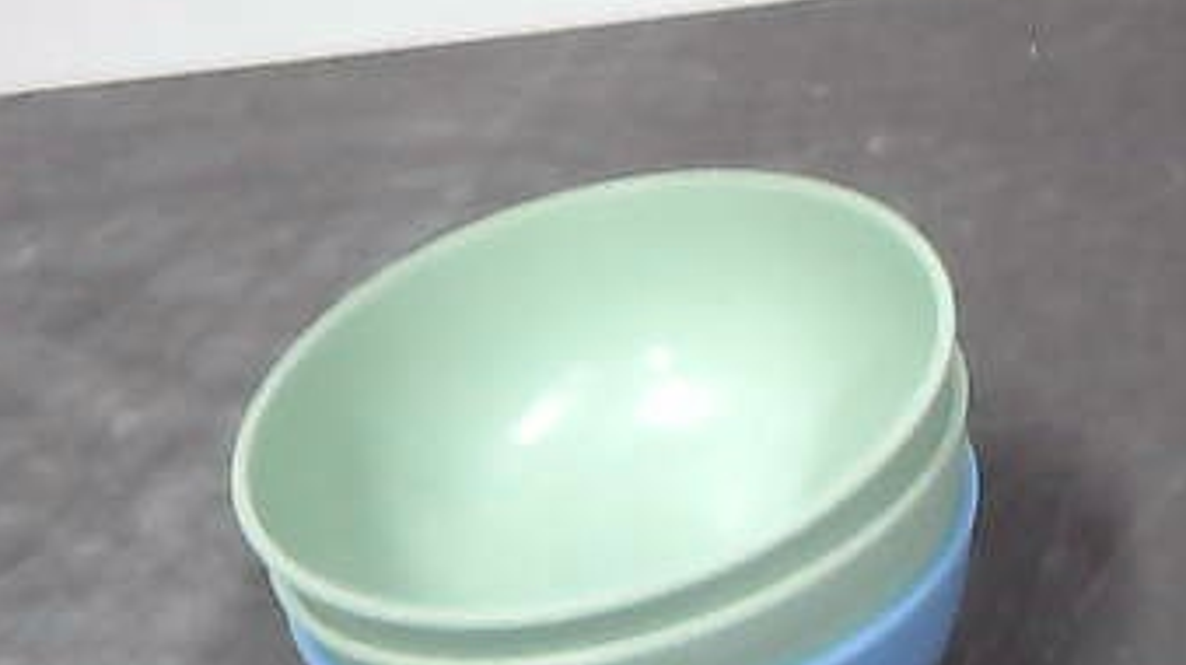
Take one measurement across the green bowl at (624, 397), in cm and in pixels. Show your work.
True span ≈ 12.9 cm
Edge pixels: (243, 531), (950, 295)
Apparent span = √((950 − 243)² + (531 − 295)²) = 745 px
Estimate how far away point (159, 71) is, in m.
0.831
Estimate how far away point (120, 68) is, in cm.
83.3
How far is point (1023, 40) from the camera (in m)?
0.649
